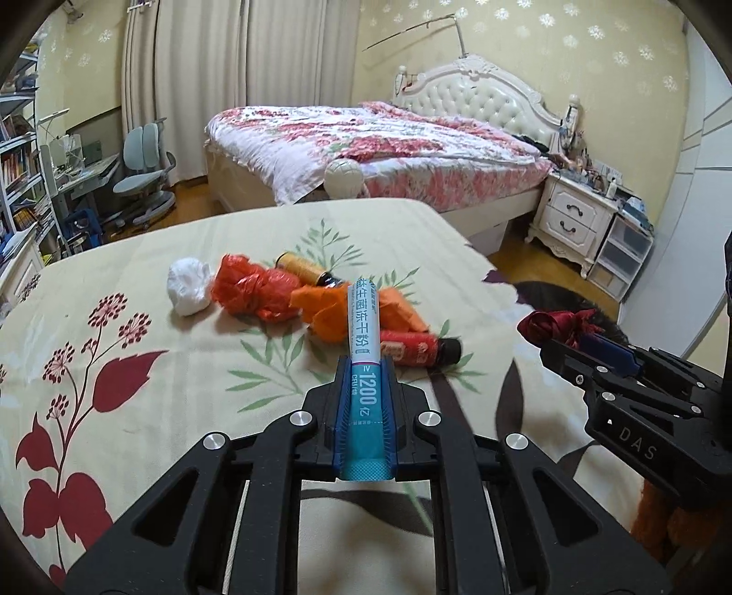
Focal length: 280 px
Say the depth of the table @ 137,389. 14.9 centimeters
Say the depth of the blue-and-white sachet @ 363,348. 11.7 centimeters
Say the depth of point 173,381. 16.1 centimeters
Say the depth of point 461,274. 29.1 centimeters
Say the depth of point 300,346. 20.0 centimeters
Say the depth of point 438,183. 84.8 centimeters
